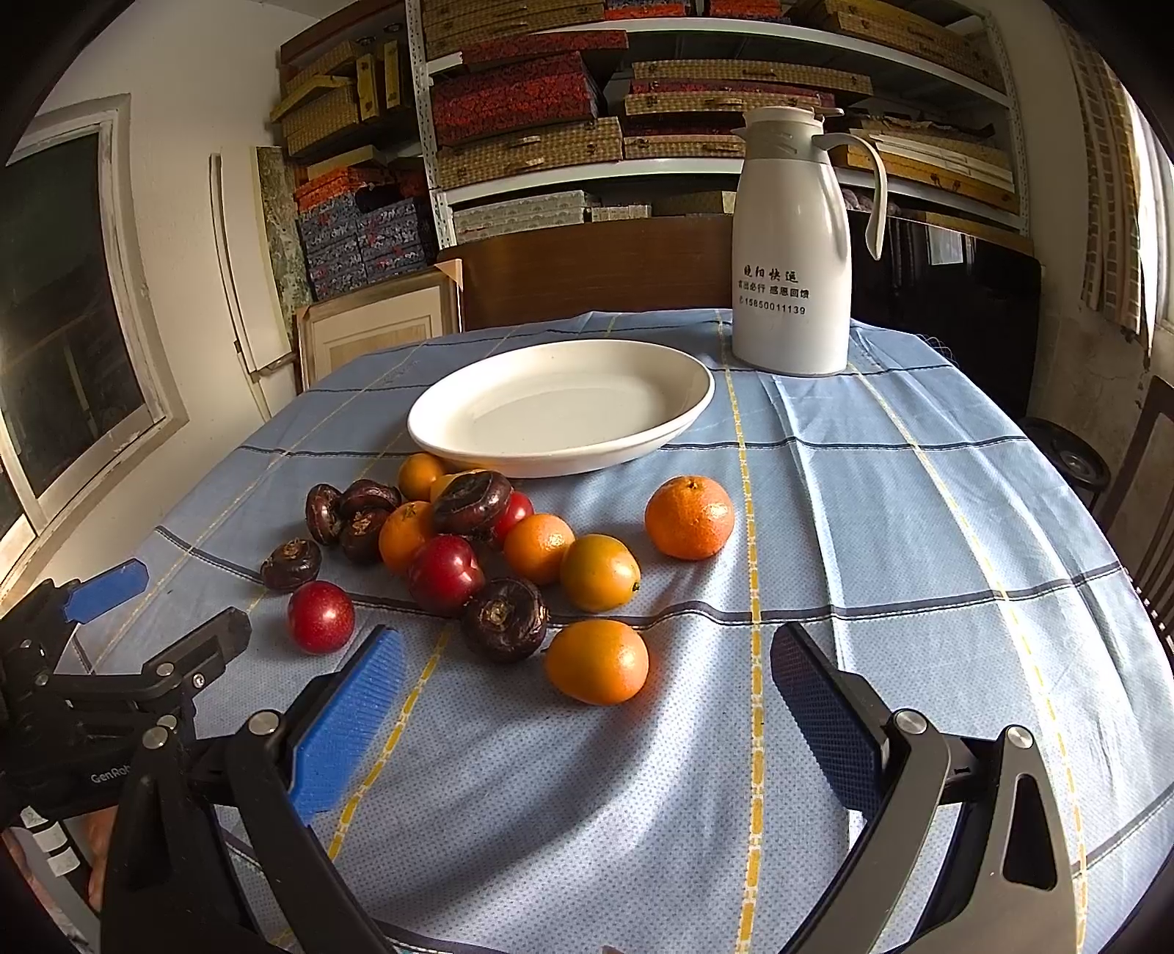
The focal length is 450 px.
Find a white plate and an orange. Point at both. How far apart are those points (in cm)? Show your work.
White plate: pixel (556, 409), depth ≈ 40.1 cm
Orange: pixel (596, 660), depth ≈ 16.4 cm
Difference across the image ≈ 14.6 cm
Depth difference = 40.1 - 16.4 = 23.7 cm
Distance = √(difference across the image² + depth difference²) = √(14.6² + 23.7²) = 27.8 cm
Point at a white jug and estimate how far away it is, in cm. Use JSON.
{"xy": [792, 249], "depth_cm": 36.5}
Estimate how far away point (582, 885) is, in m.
0.11
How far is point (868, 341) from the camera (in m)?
0.49
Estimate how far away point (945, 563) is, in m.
0.20
